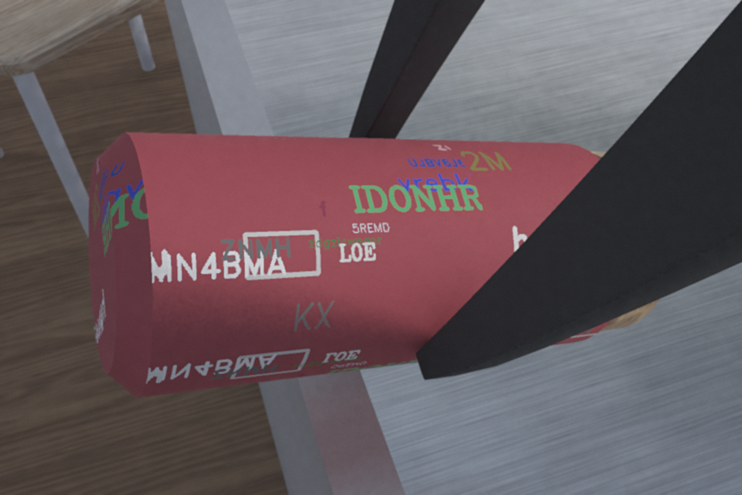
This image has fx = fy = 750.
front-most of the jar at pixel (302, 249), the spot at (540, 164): the jar at pixel (302, 249)
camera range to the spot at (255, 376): 17 cm
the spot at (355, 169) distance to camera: 17 cm
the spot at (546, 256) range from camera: 14 cm
